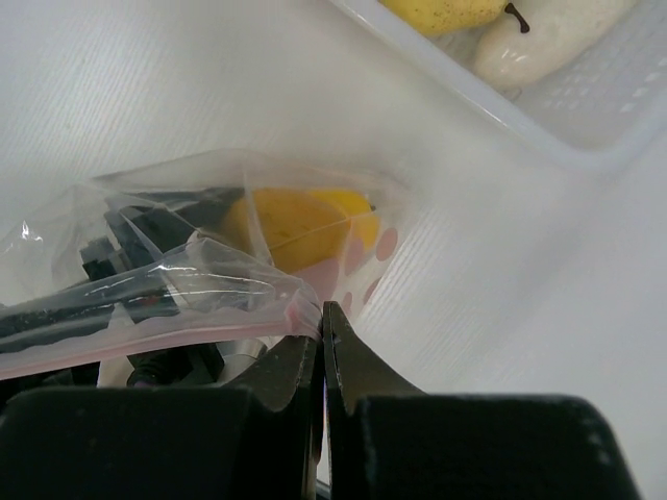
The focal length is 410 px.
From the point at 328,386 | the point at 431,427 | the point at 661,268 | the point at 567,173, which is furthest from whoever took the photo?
the point at 661,268

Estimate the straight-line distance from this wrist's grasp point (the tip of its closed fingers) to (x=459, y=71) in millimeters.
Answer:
160

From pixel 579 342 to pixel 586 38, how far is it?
0.259 meters

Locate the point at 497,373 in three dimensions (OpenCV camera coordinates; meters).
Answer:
(0.154, 0.113, 0.382)

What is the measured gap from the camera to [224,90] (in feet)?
1.035

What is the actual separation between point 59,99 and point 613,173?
0.452 metres

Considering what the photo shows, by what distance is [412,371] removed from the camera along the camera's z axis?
1.242 ft

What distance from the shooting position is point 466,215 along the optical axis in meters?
0.345

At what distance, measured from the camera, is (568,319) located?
1.217ft

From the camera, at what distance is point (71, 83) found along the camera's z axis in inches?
12.23

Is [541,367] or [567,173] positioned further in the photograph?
[541,367]

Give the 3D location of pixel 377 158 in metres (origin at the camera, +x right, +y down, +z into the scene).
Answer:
(0.036, -0.077, 0.332)

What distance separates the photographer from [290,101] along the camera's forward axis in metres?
0.319

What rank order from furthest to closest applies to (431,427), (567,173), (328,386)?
1. (567,173)
2. (328,386)
3. (431,427)

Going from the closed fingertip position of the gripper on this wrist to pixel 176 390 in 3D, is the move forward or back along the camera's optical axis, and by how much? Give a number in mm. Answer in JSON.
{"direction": "back", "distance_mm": 115}

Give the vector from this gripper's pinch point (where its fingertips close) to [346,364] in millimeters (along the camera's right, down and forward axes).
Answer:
(7, 4, -59)

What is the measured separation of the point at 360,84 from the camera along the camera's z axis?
31.8cm

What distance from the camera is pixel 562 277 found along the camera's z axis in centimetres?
36.1

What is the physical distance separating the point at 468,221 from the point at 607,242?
5.01 inches

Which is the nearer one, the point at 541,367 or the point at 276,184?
the point at 276,184

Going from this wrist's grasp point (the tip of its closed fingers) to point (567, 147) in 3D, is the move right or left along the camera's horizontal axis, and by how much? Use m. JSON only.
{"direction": "right", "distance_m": 0.140}

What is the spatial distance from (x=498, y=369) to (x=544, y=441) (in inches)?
15.23

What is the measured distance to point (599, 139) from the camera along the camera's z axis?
246 millimetres

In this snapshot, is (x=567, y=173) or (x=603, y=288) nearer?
(x=567, y=173)

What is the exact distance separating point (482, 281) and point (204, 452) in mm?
358

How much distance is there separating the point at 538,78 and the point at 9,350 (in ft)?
1.114

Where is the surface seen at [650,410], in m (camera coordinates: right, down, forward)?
(0.313, 0.155, 0.398)
